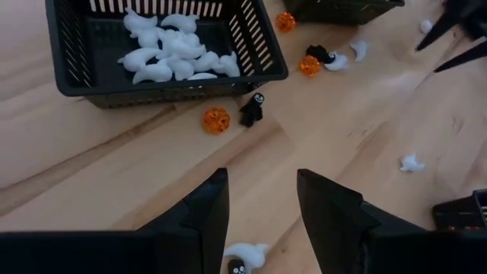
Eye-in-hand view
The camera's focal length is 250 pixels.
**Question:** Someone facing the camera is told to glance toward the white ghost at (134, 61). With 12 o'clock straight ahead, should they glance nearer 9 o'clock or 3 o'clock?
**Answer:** 3 o'clock.

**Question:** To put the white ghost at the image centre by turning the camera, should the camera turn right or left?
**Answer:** Left.

